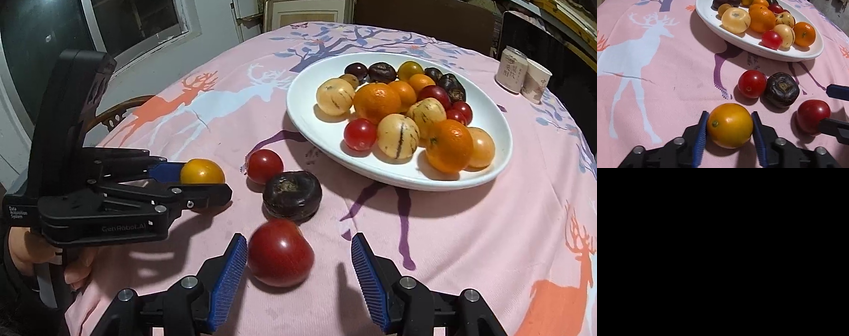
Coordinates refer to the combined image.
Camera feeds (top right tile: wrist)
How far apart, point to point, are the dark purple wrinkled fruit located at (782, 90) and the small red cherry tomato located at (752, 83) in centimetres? 3.5 centimetres
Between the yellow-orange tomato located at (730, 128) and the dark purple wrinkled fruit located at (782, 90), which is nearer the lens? The yellow-orange tomato
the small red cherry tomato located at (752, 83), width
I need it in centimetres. 2.8 centimetres
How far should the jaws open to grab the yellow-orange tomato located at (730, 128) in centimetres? 3.6 centimetres
